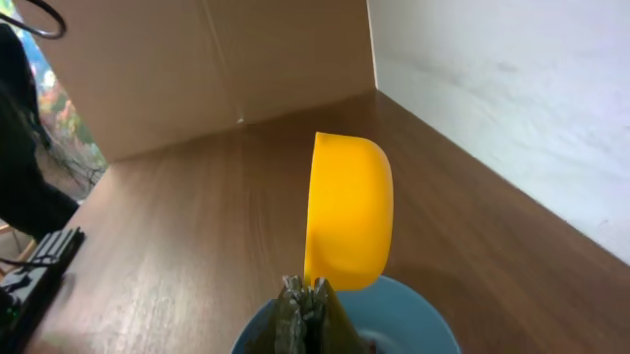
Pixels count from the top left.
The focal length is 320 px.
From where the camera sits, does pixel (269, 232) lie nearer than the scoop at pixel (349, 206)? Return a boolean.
false

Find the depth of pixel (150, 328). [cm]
Depth: 40.3 cm.

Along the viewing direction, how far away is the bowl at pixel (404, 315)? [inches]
I'd say 10.4 in.

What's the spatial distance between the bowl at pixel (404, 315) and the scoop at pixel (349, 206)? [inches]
Straight line: 7.8 in.

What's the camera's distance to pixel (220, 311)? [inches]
Maybe 15.9 in.

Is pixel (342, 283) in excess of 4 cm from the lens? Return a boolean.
true

